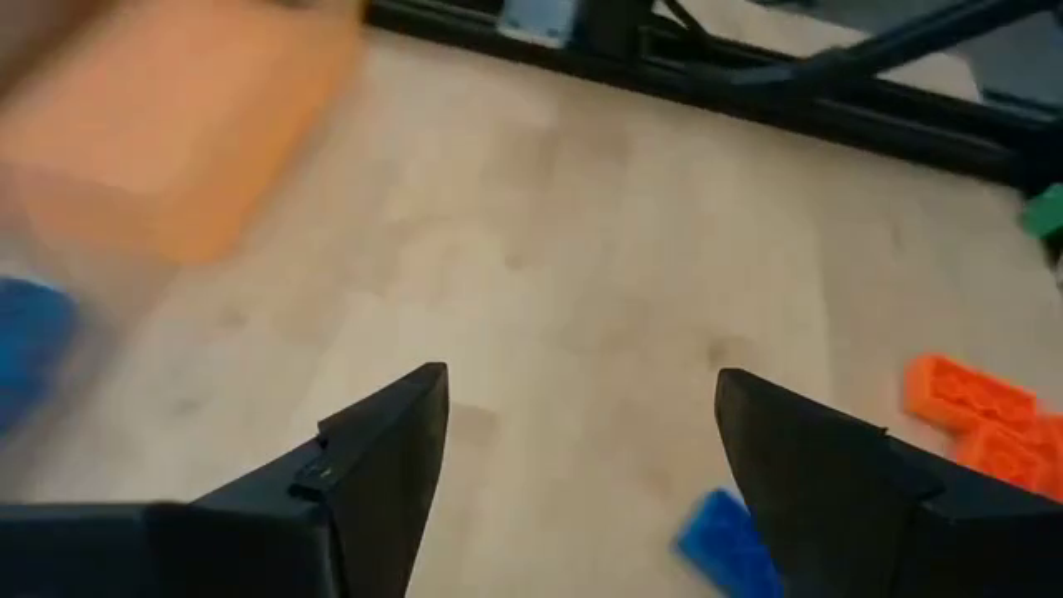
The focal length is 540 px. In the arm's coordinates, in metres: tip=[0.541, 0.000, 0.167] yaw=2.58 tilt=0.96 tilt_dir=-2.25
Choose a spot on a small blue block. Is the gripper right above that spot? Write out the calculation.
Small blue block: pixel (718, 542)
Going straight down, the gripper lands at: (504, 546)
Offset right in the image ≈ 0.093 m
Offset up in the image ≈ 0.001 m
Image right, in the arm's axes = (cos(yaw), sin(yaw)) = (cos(2.58), sin(2.58)) = (-0.846, 0.533)
Image up, in the arm's axes = (-sin(yaw), cos(yaw)) = (-0.533, -0.846)
Move = offset right · image right + offset up · image up = 0.093 · (-0.846, 0.533) + 0.001 · (-0.533, -0.846) = (-0.079, 0.049) m
Target = tip + move = (0.541, 0.000) + (-0.079, 0.049) = (0.462, 0.049) m
Length of the move = √((-0.079)² + 0.049²) = 0.093 m
Lined up (within 0.02 m)? 0.093 ≥ 0.02, so no
